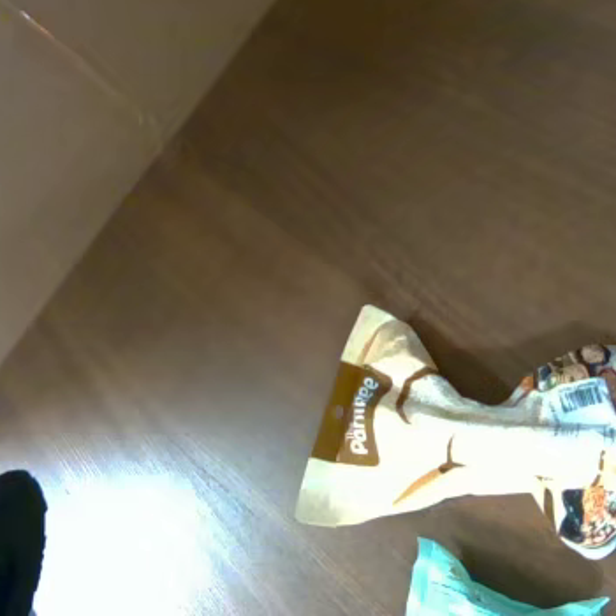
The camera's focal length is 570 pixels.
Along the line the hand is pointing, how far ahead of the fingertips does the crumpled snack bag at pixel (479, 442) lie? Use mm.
The crumpled snack bag at pixel (479, 442): 203 mm.
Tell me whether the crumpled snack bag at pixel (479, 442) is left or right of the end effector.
Right for the crumpled snack bag at pixel (479, 442).
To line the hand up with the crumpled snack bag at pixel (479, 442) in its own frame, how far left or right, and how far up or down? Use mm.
It's 70 mm right and 158 mm down in the gripper's frame.
